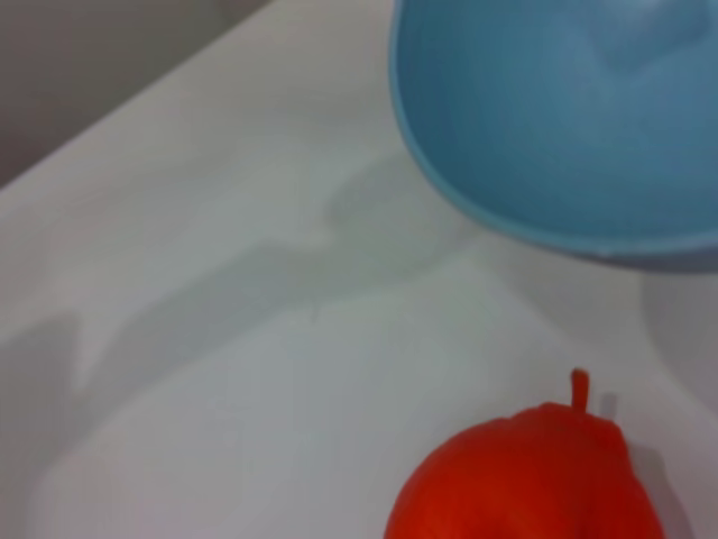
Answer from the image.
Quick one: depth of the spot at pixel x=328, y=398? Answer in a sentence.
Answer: The distance from the camera to the spot at pixel x=328, y=398 is 34.3 cm.
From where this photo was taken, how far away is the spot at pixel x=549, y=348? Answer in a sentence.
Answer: The z-distance from the camera to the spot at pixel x=549, y=348 is 31.7 cm.
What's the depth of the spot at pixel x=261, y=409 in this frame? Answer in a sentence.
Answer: The camera depth at the spot at pixel x=261, y=409 is 35.4 cm.
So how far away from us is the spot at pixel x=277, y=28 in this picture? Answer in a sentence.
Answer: From where the picture was taken, the spot at pixel x=277, y=28 is about 61.0 cm away.
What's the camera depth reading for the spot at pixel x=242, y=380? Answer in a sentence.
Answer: Relative to the camera, the spot at pixel x=242, y=380 sits at a depth of 37.0 cm.
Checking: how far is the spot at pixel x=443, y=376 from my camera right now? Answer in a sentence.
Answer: The camera sees the spot at pixel x=443, y=376 at a depth of 32.7 cm.
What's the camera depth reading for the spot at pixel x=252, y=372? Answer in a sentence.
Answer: The distance between the lens and the spot at pixel x=252, y=372 is 37.0 cm.
